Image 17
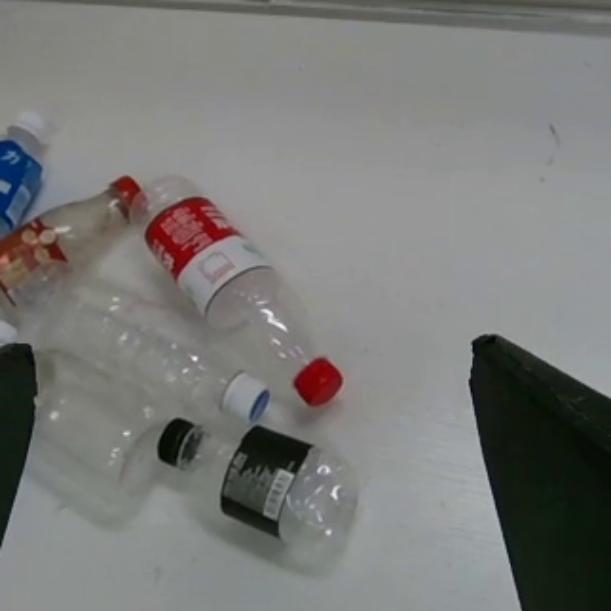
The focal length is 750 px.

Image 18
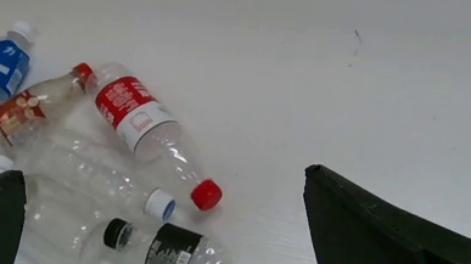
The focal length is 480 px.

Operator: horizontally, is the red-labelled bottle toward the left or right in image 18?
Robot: left
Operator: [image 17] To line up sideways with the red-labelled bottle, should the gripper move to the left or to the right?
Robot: left
